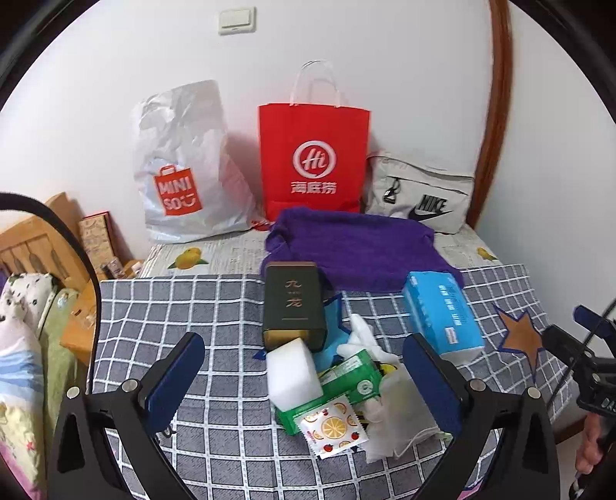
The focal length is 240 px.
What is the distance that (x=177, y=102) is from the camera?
26.9cm

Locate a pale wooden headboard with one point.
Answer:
(34, 242)

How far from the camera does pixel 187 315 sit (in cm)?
33.8

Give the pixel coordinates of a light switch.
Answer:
[236,21]

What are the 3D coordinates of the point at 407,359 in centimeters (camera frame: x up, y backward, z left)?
(-4.5, -10.2, -5.1)

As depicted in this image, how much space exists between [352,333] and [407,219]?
13.94 inches

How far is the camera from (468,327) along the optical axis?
274mm

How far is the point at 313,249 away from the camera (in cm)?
47.8

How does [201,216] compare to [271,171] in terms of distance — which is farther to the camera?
[271,171]

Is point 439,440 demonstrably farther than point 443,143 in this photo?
No

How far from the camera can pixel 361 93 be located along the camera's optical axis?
0.480m

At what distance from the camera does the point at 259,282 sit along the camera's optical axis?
0.394 metres

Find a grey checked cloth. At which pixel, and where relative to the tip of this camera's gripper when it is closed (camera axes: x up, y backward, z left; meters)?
(192, 307), offset (-0.031, -0.217, 0.180)

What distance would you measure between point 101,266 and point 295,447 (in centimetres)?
69.5

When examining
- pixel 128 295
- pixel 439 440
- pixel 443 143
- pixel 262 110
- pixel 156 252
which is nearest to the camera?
pixel 439 440

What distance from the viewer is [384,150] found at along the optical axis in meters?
0.493

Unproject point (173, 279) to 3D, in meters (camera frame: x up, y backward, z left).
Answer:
(-0.020, -0.369, 0.227)

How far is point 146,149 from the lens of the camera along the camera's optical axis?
31.1 cm

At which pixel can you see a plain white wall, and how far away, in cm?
(404, 77), 44.4 cm

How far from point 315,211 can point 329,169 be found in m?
0.103

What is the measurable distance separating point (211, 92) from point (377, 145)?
465mm
